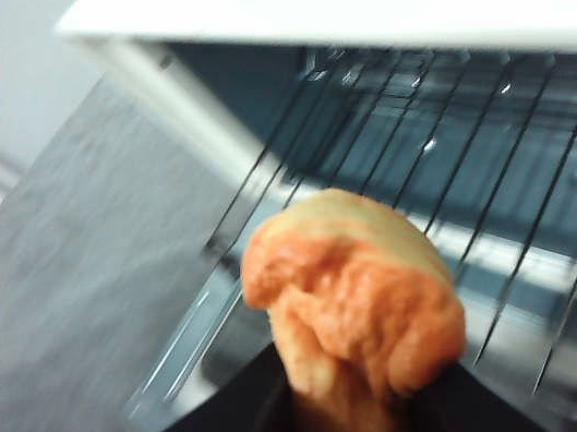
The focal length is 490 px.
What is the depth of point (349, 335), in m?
0.079
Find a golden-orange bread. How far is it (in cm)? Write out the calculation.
Location: (352, 283)
Edge pixels: (284, 363), (453, 294)
Size in pixels = √((453 − 284)² + (363 − 294)²) = 183 px
Physical size ≈ 3.2 cm
Distance = focal length × physical size / size in pixels = 490 × 3.2 / 183 = 8.6 cm
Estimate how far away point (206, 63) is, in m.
0.279
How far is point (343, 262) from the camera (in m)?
0.084
